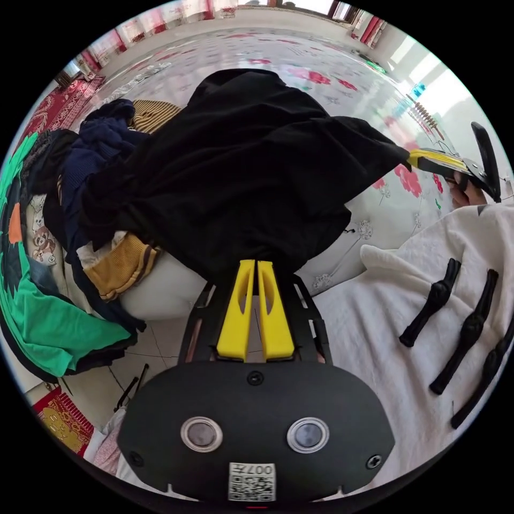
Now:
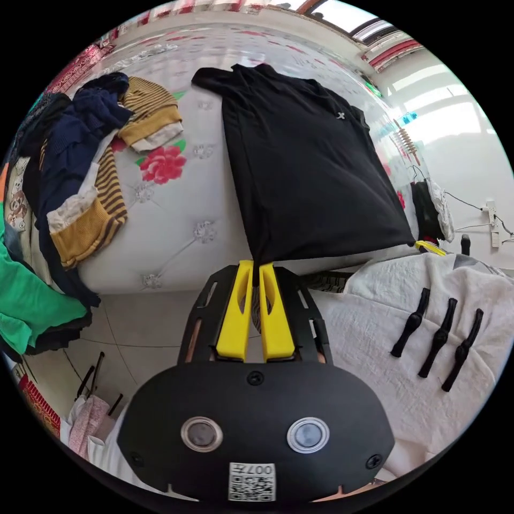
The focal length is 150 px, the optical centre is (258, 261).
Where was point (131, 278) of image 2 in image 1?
[177, 305]
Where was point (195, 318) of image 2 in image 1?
on the gripper
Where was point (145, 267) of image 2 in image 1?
[191, 294]
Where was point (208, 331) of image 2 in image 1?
on the gripper
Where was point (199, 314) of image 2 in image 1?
on the gripper
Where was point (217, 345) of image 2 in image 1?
on the gripper
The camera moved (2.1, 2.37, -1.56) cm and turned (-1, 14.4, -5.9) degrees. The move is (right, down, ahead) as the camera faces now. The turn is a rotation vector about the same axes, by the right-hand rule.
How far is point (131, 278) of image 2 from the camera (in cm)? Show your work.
Same point in image 1: (177, 305)
Lens distortion: too large to triangulate
Depth ≈ 19.5 cm
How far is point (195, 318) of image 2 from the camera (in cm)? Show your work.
Same point in image 1: it moves with the camera, so can't triangulate
Depth ≈ 7.3 cm
